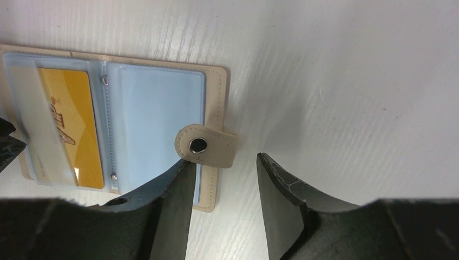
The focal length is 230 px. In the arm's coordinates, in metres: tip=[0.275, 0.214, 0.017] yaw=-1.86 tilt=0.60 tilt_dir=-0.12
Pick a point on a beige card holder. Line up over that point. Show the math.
Beige card holder: at (215, 157)
Where the gripper would land: (225, 157)
Offset right in the picture ≈ -0.004 m
Offset up in the picture ≈ 0.006 m
Picture right, in the arm's axes = (cos(yaw), sin(yaw)) = (cos(-1.86), sin(-1.86)) = (-0.285, -0.958)
Picture up, in the arm's axes = (-sin(yaw), cos(yaw)) = (0.958, -0.285)
Move = offset right * picture right + offset up * picture up = -0.004 * (-0.285, -0.958) + 0.006 * (0.958, -0.285) = (0.007, 0.002) m
New position = tip + move = (0.275, 0.214) + (0.007, 0.002) = (0.282, 0.216) m
Length of the move = sqrt(0.007^2 + 0.002^2) = 0.007 m
Lined up before moving (within 0.02 m)? 0.007 < 0.02, so yes
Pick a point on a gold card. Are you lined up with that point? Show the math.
Gold card: at (66, 83)
Where the gripper would land: (225, 157)
Offset right in the picture ≈ -0.109 m
Offset up in the picture ≈ 0.045 m
Picture right, in the arm's axes = (cos(yaw), sin(yaw)) = (cos(-1.86), sin(-1.86)) = (-0.285, -0.958)
Picture up, in the arm's axes = (-sin(yaw), cos(yaw)) = (0.958, -0.285)
Move = offset right * picture right + offset up * picture up = -0.109 * (-0.285, -0.958) + 0.045 * (0.958, -0.285) = (0.074, 0.092) m
New position = tip + move = (0.275, 0.214) + (0.074, 0.092) = (0.349, 0.306) m
Length of the move = sqrt(0.074^2 + 0.092^2) = 0.118 m
Lined up (within 0.02 m)? 0.118 >= 0.02, so no
